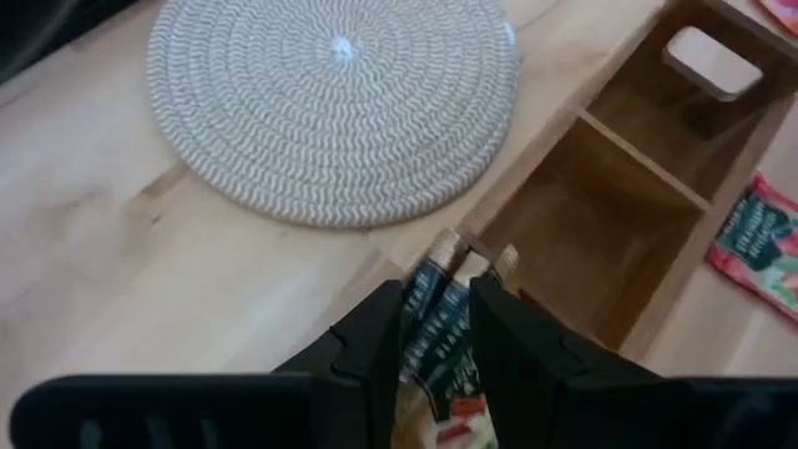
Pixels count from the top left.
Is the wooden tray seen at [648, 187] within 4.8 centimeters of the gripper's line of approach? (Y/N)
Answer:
N.
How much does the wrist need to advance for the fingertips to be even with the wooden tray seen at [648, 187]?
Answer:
0.070 meters forward.
